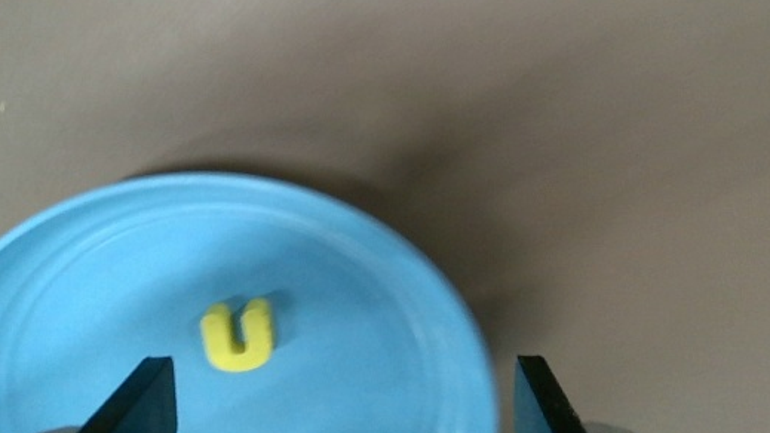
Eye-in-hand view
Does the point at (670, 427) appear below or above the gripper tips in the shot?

In the shot, the point at (670, 427) is below the gripper tips.

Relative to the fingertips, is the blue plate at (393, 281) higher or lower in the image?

In the image, the blue plate at (393, 281) appears higher than the fingertips.

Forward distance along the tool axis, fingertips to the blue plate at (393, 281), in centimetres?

Around 3 centimetres forward.

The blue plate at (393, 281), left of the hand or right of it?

That's right.

